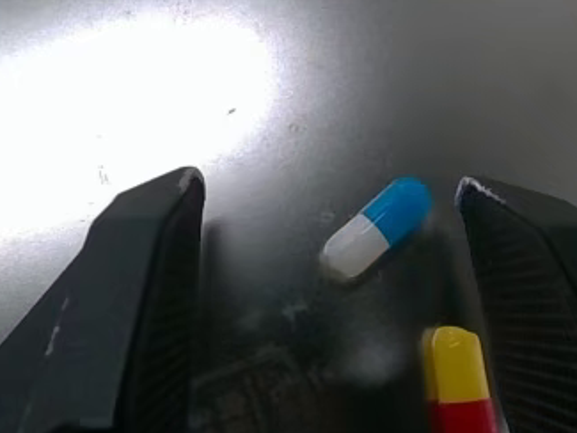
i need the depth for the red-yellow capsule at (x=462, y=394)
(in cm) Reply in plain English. Roughly 10.5 centimeters from the viewpoint.
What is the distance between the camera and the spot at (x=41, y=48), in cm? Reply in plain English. About 12.0 centimeters.
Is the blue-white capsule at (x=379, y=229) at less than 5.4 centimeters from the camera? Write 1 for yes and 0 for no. 0
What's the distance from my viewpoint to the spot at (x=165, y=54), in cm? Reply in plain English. Somewhere near 12.1 centimeters.
